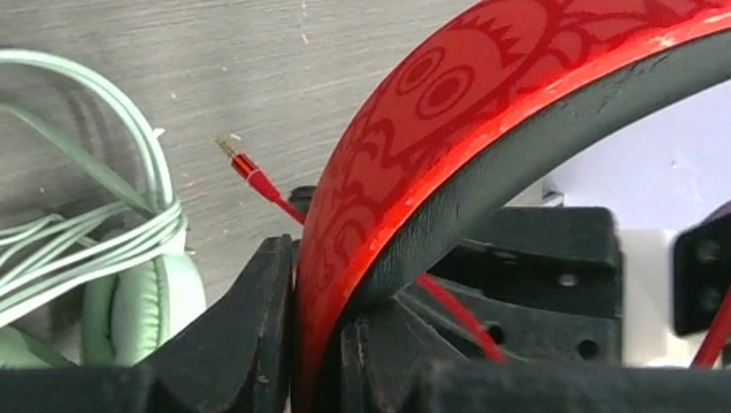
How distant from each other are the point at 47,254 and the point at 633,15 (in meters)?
0.383

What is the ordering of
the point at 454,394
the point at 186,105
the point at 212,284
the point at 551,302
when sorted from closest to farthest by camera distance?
the point at 454,394
the point at 551,302
the point at 186,105
the point at 212,284

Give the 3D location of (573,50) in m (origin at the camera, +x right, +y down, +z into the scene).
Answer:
(0.026, -0.020, 0.088)

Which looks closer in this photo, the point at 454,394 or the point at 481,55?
the point at 454,394

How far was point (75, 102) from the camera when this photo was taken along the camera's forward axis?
40.7 centimetres

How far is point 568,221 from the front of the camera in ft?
0.898

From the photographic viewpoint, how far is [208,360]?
0.077 m

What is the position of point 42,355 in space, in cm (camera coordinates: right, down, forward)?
(-17.7, 8.2, 37.6)

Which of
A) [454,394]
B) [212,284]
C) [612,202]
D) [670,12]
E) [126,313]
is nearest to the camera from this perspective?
[454,394]

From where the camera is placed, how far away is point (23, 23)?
37.4cm

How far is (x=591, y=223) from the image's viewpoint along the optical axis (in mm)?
272

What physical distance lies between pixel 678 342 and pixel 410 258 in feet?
0.698

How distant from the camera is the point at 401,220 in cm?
9.2

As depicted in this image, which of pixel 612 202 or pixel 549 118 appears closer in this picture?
pixel 549 118

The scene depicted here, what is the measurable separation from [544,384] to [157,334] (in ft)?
1.199

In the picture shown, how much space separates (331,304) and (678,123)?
0.766 metres

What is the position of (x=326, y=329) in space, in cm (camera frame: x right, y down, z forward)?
(-0.6, 1.7, 9.7)

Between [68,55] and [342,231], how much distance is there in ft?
1.177

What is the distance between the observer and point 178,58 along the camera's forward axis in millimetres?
453

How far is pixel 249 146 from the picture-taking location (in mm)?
516

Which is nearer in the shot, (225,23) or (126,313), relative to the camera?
(126,313)

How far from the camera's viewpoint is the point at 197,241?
0.501 metres

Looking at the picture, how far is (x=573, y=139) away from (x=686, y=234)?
0.675 feet
